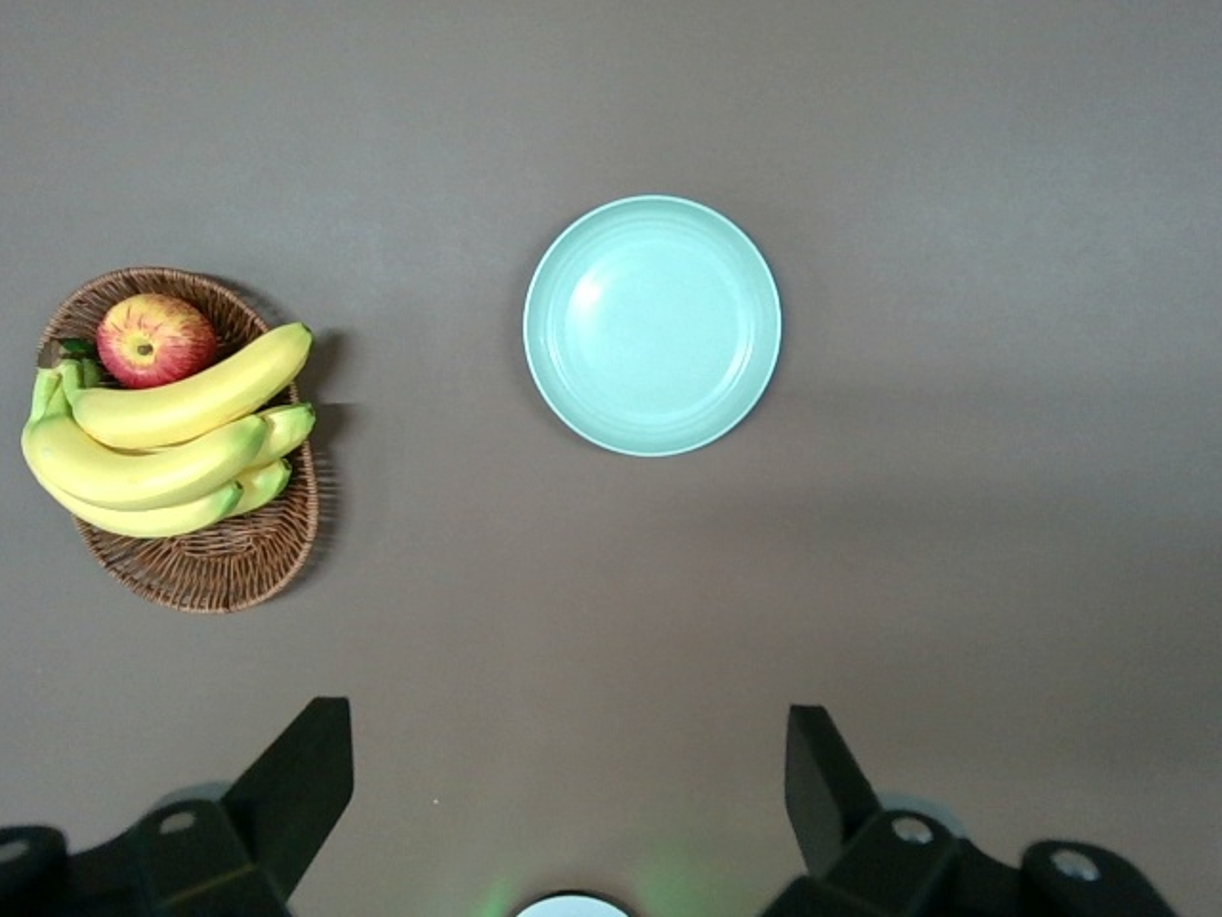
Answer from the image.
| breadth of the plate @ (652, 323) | 0.198 meters |
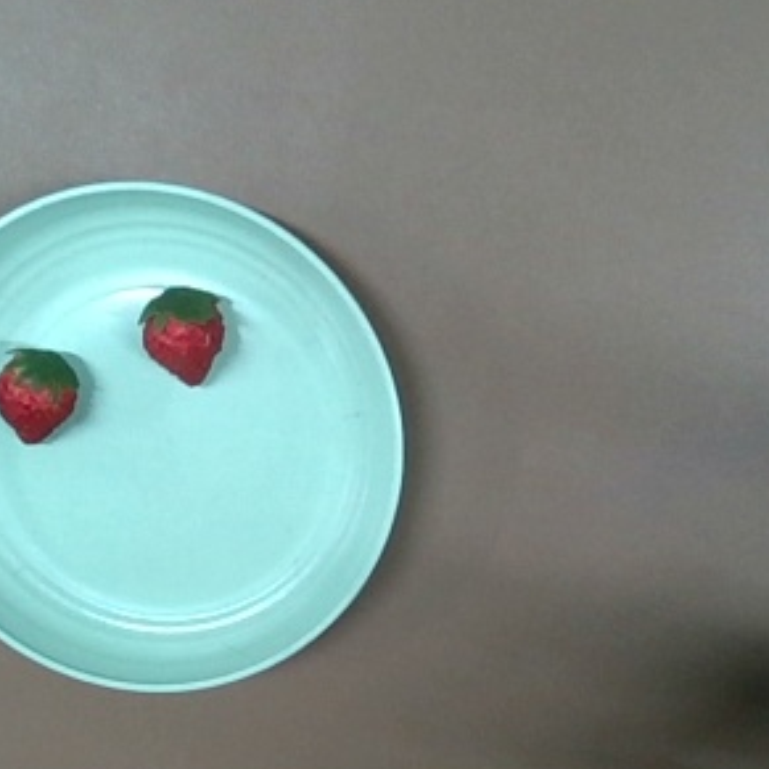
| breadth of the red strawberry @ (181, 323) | 0.029 meters |
